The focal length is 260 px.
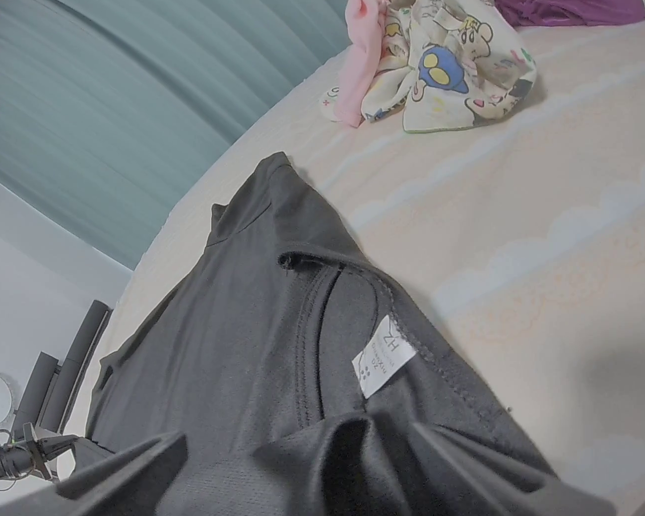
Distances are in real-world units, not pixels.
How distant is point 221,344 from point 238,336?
0.072ft

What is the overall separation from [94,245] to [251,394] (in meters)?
2.731

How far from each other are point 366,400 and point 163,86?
182.6 centimetres

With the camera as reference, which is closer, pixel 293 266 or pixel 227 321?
pixel 293 266

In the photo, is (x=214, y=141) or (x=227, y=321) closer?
(x=227, y=321)

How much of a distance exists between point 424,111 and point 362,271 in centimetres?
12.9

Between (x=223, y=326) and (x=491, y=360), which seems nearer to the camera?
(x=491, y=360)

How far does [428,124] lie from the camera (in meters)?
0.173

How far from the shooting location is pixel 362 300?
0.122 metres

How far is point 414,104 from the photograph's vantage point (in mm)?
177

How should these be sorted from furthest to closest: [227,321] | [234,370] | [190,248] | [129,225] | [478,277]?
[129,225] → [190,248] → [227,321] → [234,370] → [478,277]

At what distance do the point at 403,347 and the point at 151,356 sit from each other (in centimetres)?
30.2

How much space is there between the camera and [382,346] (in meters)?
0.096

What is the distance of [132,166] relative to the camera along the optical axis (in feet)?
5.185

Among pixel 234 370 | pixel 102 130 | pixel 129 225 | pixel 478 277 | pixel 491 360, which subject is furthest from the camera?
pixel 129 225

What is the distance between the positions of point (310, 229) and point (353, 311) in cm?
5.9

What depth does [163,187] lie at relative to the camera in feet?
5.642

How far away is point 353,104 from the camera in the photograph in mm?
246

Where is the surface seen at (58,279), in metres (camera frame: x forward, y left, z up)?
(1.513, 2.217, -0.069)

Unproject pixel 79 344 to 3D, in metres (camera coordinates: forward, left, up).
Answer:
(1.443, 1.953, -0.612)

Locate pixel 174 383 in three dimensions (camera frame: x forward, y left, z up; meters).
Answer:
(0.184, 0.129, -0.106)

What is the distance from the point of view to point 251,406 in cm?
11.4

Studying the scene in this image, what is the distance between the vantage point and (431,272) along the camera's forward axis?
111mm
